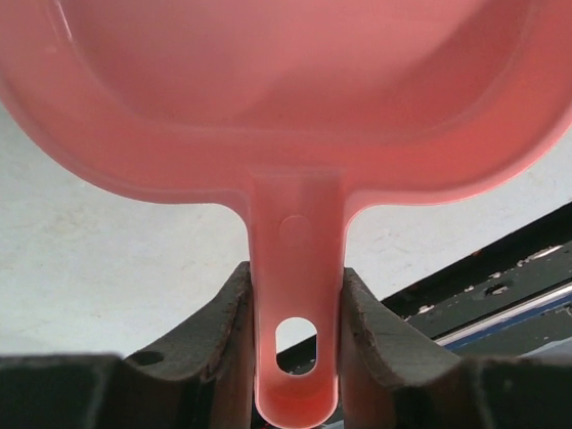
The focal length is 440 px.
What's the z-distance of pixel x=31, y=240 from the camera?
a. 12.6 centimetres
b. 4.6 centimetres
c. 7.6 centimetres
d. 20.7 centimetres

d

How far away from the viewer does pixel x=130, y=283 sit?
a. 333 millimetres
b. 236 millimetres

b

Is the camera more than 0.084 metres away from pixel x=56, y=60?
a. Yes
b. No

a

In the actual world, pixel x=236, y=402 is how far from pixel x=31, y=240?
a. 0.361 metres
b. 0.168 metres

b

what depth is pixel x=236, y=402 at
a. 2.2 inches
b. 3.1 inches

b

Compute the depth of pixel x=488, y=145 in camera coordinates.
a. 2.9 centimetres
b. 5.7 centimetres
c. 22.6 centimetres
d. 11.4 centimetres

d

